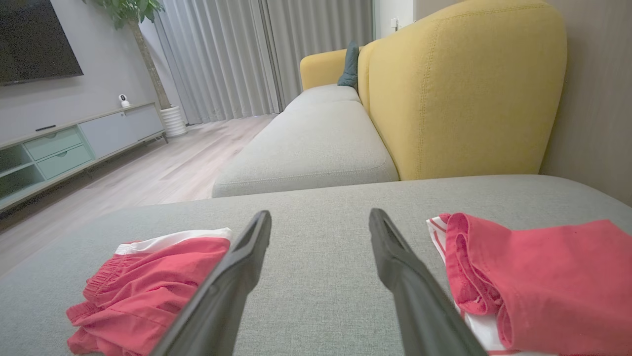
[INFO] estimated depth of the garment at pixel (143, 291): 0.250 meters
[INFO] lens-to-surface at (474, 282) distance: 0.222 meters
[INFO] estimated depth of the surface at (501, 114): 0.494 meters
